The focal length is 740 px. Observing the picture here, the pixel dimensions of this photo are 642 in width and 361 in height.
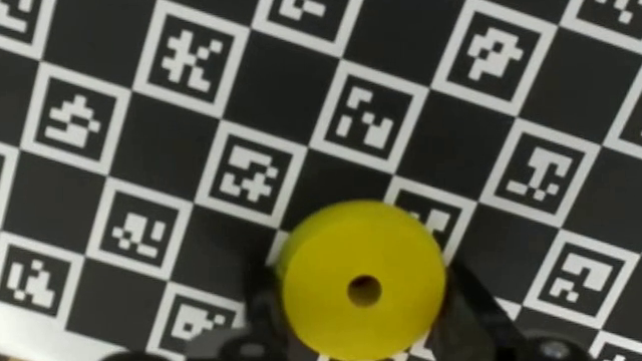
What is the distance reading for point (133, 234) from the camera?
162 millimetres

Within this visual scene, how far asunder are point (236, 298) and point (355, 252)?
0.105 ft

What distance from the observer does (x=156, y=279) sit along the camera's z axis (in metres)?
0.165

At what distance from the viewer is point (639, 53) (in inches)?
6.40

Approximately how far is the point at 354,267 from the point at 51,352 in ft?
0.247

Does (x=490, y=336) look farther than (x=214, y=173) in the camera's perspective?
No

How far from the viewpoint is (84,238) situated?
16.1cm

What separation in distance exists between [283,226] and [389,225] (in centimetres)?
2.4

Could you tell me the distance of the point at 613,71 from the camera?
0.535 feet

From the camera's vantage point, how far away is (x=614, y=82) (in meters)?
0.164

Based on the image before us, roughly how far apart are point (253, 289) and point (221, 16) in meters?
0.057

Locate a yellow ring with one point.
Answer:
(365, 236)

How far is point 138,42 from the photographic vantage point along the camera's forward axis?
151mm

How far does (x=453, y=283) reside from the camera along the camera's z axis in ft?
0.529

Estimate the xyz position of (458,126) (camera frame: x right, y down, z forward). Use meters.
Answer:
(0.029, -0.011, 0.163)

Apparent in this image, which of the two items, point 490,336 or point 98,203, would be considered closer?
point 490,336

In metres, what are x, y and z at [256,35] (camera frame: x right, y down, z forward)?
(-0.014, -0.030, 0.153)
